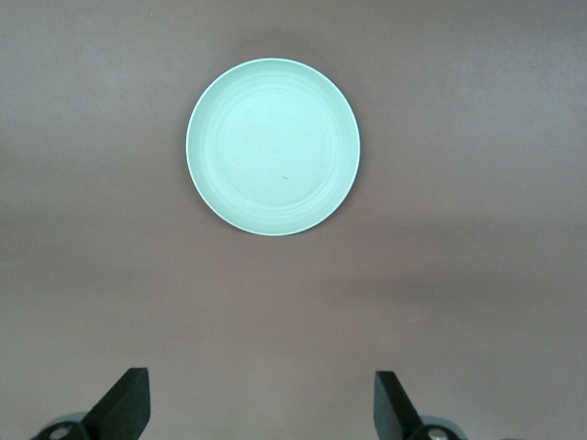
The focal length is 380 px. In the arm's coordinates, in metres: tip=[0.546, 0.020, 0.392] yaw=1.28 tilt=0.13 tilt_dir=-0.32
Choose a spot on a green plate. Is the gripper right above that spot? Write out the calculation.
Green plate: at (273, 142)
Where the gripper would land: (281, 215)
Error right in the image ≈ -0.008 m
Error up in the image ≈ 0.099 m
Image right, in the arm's axes = (cos(yaw), sin(yaw)) = (cos(1.28), sin(1.28)) = (0.287, 0.958)
Image up, in the arm's axes = (-sin(yaw), cos(yaw)) = (-0.958, 0.287)
Move = error right × image right + error up × image up = -0.008 × (0.287, 0.958) + 0.099 × (-0.958, 0.287) = (-0.097, 0.021) m
Target = tip + move = (0.546, 0.020) + (-0.097, 0.021) = (0.449, 0.041) m
Distance to move = √((-0.097)² + 0.021²) = 0.099 m
Lined up (within 0.02 m)? 0.099 ≥ 0.02, so no
